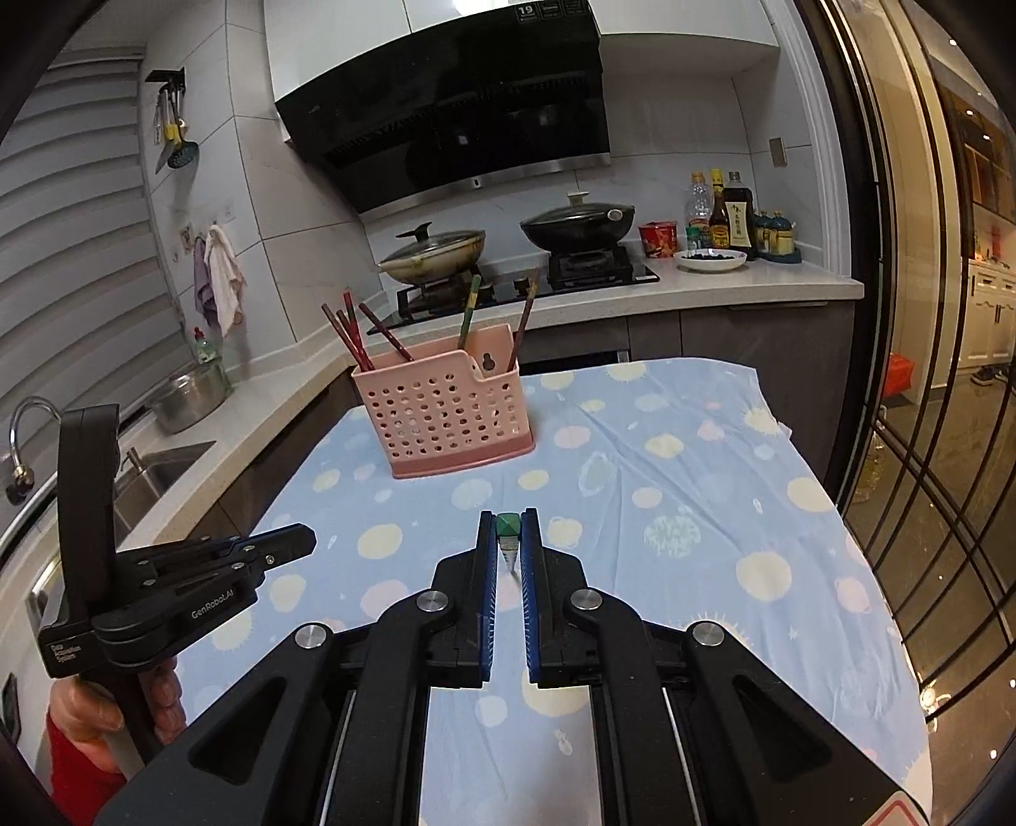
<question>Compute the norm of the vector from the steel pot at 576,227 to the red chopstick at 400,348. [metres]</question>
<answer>Straight line: 0.643 m.</answer>
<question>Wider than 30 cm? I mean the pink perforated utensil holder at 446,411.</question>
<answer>No</answer>
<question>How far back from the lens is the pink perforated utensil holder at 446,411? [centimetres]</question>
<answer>It's about 43.8 cm away.</answer>
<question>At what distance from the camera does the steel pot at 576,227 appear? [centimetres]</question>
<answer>That's 86.9 cm.</answer>
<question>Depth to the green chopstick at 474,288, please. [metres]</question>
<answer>The camera is 0.431 m from the green chopstick at 474,288.</answer>
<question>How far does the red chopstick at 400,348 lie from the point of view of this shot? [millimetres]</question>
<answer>It's 455 mm away.</answer>
